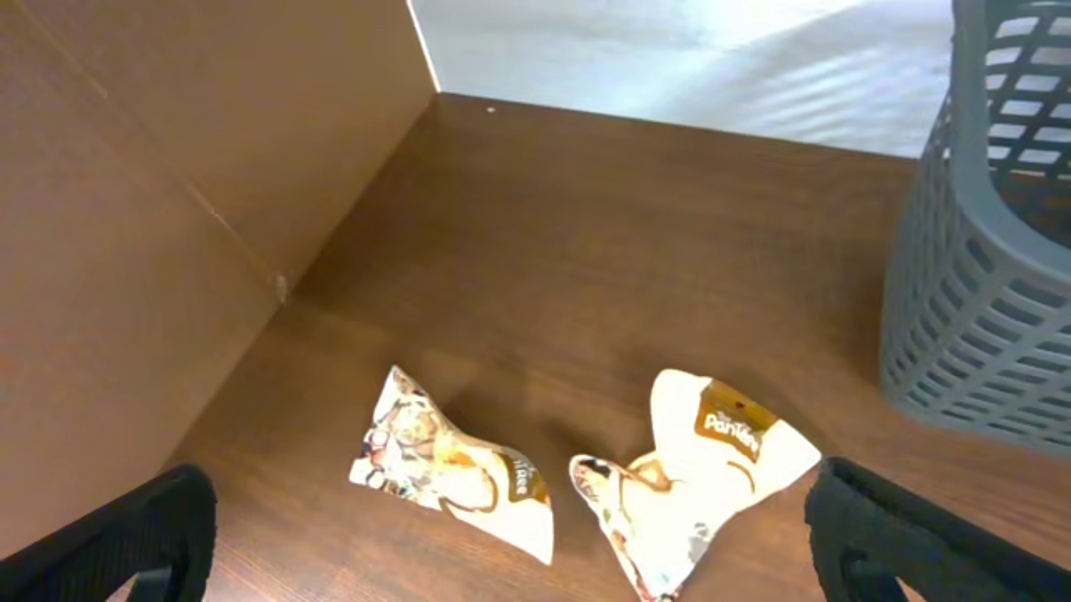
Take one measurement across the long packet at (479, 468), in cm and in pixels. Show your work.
Physical size ≈ 17.9 cm
Endpoints: (373, 424), (547, 497)
Apparent size = √((547 - 373)² + (497 - 424)²) = 189 px
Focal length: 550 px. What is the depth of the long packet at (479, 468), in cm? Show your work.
Distance = focal length · physical size / apparent size = 550 · 17.9 / 189 = 52.1 cm
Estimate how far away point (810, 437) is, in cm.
50.0
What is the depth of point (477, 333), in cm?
62.0
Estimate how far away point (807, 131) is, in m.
0.683
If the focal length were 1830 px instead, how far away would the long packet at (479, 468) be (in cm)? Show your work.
Distance = focal length · physical size / apparent size = 1830 · 17.9 / 189 = 173.3 cm
